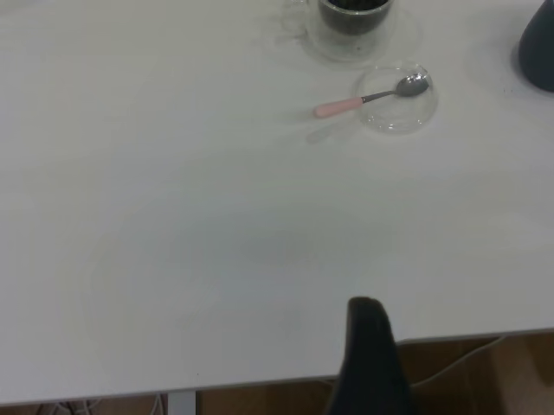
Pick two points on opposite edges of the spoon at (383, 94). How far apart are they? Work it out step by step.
Actual size ≈ 12.7 cm
Edge pixels: (317, 117), (427, 80)
Apparent size = sqrt((427 - 317)^2 + (117 - 80)^2) = 116 px
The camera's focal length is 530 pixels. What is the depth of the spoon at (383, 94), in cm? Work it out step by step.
Depth = focal length * actual size / apparent size = 530 * 12.7 / 116 = 58.0 cm
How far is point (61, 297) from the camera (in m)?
0.479
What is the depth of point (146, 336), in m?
0.464
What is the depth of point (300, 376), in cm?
45.2
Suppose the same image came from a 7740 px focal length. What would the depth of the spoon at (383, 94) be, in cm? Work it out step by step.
Depth = focal length * actual size / apparent size = 7740 * 12.7 / 116 = 847.4 cm
